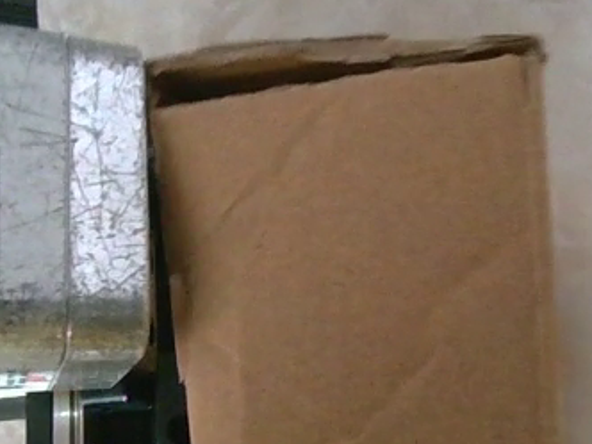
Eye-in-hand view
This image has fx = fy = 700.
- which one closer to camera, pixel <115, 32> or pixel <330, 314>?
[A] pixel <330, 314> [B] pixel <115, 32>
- A
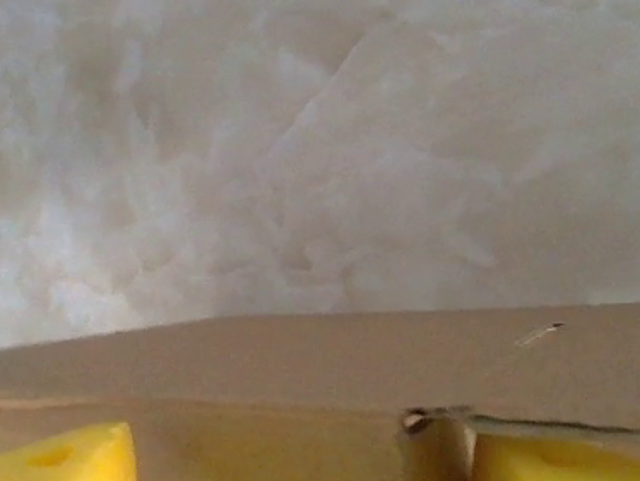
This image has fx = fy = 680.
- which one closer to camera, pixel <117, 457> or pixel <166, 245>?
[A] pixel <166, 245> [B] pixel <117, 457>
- B
